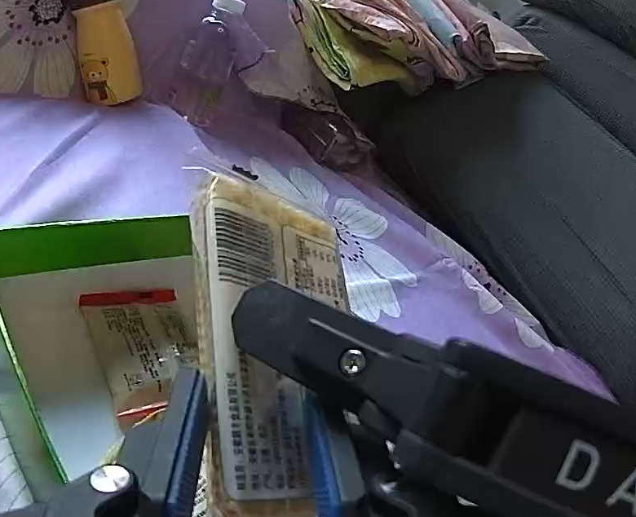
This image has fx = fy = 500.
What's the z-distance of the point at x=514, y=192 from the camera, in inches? 29.7 inches
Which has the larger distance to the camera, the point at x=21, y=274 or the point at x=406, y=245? The point at x=406, y=245
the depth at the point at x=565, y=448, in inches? 2.1 inches
